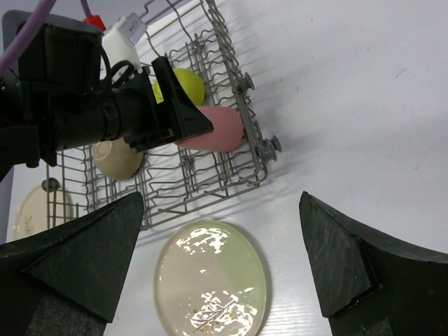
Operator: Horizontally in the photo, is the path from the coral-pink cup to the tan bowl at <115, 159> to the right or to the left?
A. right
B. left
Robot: B. left
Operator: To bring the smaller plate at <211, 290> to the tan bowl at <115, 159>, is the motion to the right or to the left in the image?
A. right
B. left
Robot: B. left
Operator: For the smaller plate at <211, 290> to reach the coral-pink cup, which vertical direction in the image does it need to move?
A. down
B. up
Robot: B. up
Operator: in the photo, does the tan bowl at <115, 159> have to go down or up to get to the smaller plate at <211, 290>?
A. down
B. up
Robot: A. down
